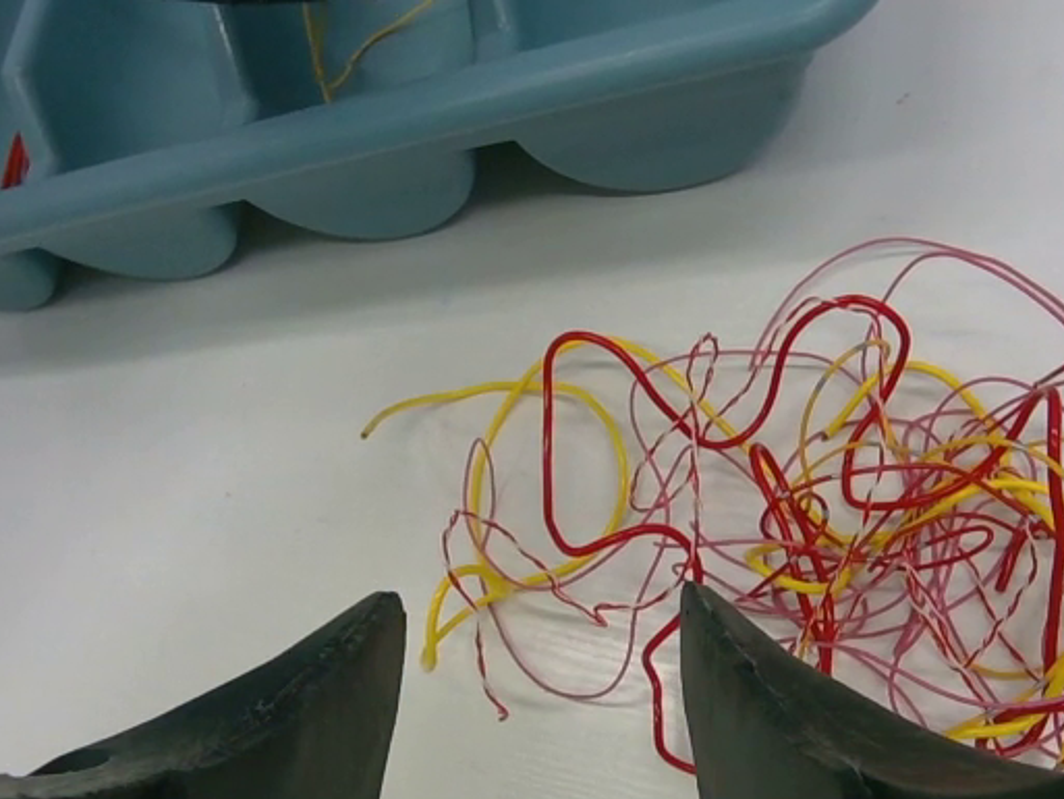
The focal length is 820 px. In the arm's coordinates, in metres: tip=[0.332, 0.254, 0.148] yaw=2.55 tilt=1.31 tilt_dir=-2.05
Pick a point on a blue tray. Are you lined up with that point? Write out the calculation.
Blue tray: at (160, 115)
Spot straight below the gripper: (699, 712)
Offset right in the image ≈ -0.249 m
Offset up in the image ≈ 0.312 m
Image right, in the arm's axes = (cos(yaw), sin(yaw)) = (cos(2.55), sin(2.55)) = (-0.830, 0.558)
Image up, in the arm's axes = (-sin(yaw), cos(yaw)) = (-0.558, -0.830)
Move = offset right × image right + offset up × image up = -0.249 × (-0.830, 0.558) + 0.312 × (-0.558, -0.830) = (0.033, -0.398) m
Target = tip + move = (0.332, 0.254) + (0.033, -0.398) = (0.365, -0.144) m
Length of the move = √(0.033² + (-0.398)²) = 0.399 m
Lined up (within 0.02 m)? 0.399 ≥ 0.02, so no
